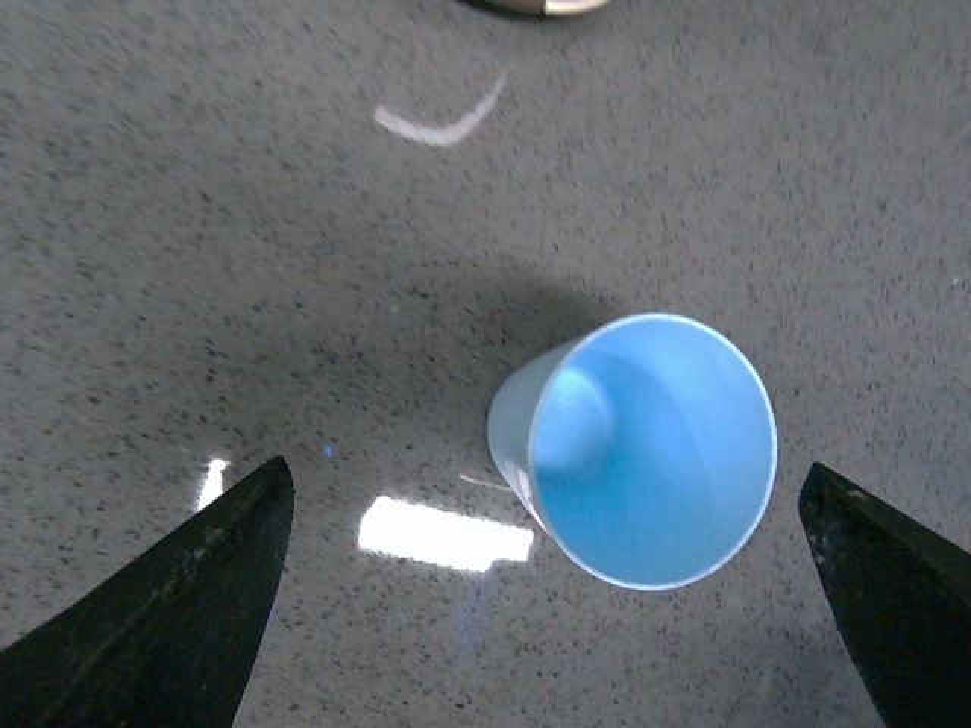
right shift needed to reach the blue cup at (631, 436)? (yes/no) Yes.
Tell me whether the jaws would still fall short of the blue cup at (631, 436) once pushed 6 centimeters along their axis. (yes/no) Yes.
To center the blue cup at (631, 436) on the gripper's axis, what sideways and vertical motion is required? Right: 4.8 centimeters and down: 7.4 centimeters.
